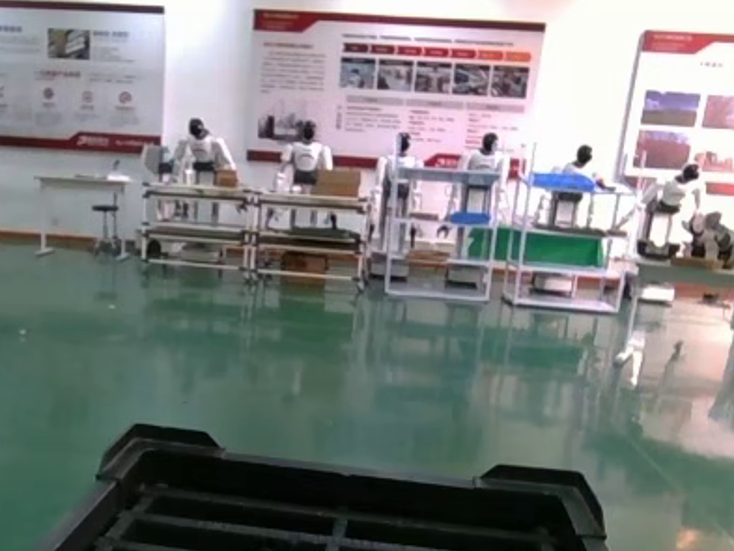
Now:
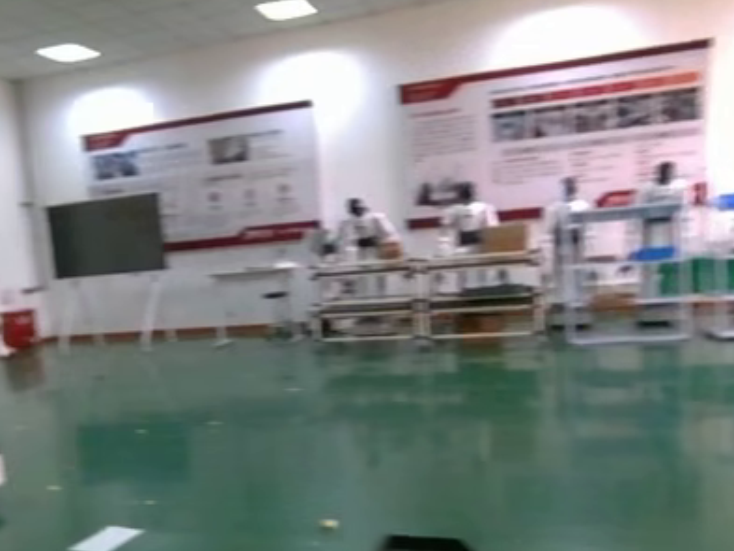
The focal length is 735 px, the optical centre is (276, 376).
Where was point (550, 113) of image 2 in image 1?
[395, 66]
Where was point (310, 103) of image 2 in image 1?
[162, 10]
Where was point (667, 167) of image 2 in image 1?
[491, 138]
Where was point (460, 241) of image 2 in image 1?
[296, 180]
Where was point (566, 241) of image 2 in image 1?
[394, 195]
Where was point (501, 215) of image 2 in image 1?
[338, 160]
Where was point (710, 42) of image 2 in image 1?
[544, 26]
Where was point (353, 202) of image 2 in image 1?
[195, 123]
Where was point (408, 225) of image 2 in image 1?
[248, 155]
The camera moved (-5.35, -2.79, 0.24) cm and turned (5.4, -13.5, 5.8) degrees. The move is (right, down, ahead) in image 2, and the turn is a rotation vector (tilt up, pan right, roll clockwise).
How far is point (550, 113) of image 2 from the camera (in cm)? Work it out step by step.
In image 1: (395, 66)
Lens distortion: small
With the camera's turn undone = (395, 66) rotated by (-5.4, 13.5, -5.8) degrees = (545, 109)
Shift in x = 545 - 550 = -5 px, too small to triangulate
Depth ~ 616.3 cm
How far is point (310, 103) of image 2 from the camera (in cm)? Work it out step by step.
In image 1: (162, 10)
Lens distortion: small
With the camera's turn undone = (162, 10) rotated by (-5.4, 13.5, -5.8) degrees = (306, 101)
Shift in x = 306 - 310 = -4 px, too small to triangulate
Depth ~ 682.1 cm
